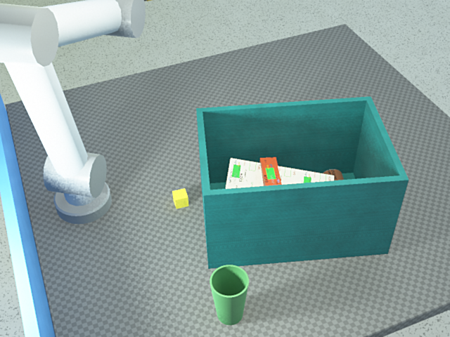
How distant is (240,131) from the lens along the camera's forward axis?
50.19 inches

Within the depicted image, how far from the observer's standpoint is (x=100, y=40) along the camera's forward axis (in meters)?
3.308

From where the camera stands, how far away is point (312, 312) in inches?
44.05

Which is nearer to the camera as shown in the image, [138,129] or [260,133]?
[260,133]

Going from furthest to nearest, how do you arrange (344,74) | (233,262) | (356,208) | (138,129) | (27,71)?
1. (344,74)
2. (138,129)
3. (233,262)
4. (356,208)
5. (27,71)

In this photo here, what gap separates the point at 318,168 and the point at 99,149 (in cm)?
55.4

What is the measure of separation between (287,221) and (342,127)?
29.7cm

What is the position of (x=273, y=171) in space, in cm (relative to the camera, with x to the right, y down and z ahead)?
(10.7, 0.7, 126.7)

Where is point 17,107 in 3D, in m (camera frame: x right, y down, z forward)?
(-0.578, -0.170, 1.613)

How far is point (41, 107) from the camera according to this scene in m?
1.050

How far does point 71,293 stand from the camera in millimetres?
1162

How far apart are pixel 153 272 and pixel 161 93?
24.56 inches

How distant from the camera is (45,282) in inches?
46.53

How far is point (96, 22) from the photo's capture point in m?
1.131

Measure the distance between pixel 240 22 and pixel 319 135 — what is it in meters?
2.274

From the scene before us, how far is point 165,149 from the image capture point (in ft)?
4.831

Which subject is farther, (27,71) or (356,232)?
(356,232)
